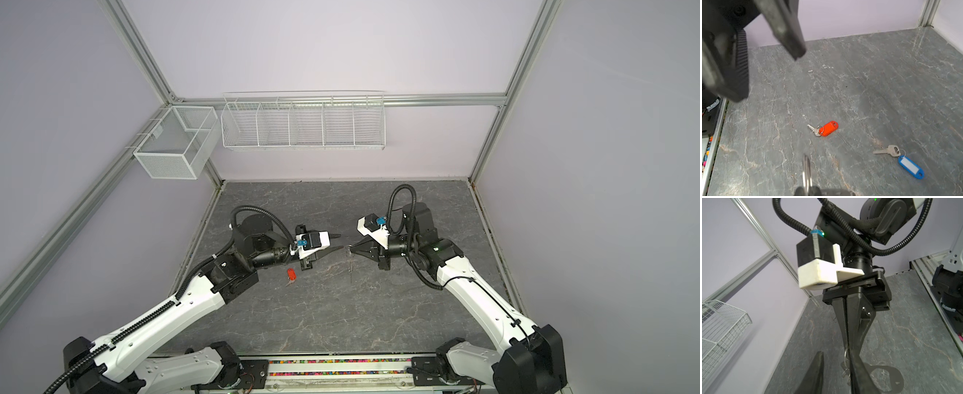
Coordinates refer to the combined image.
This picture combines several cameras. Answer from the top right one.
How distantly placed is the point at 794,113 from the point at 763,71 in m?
0.19

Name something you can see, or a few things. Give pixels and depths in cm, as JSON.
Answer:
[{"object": "blue tag", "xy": [911, 166], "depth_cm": 39.4}]

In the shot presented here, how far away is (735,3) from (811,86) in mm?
423

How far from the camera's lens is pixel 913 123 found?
467 millimetres

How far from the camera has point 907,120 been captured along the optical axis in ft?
1.55

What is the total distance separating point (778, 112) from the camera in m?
0.47

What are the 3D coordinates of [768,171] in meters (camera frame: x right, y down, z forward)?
(-0.127, 0.134, 0.371)

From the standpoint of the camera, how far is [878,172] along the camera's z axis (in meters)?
0.39

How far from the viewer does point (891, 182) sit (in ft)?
1.23

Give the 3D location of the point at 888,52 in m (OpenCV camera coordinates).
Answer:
(0.175, -0.138, 0.649)

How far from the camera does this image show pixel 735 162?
0.38 metres

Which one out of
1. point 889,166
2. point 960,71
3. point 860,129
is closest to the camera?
point 889,166

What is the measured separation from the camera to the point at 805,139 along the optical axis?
1.383 ft

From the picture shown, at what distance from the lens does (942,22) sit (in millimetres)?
744

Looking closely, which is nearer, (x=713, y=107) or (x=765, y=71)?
(x=713, y=107)

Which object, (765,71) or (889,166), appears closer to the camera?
(889,166)

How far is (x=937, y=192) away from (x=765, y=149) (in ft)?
1.07

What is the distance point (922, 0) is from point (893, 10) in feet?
0.36
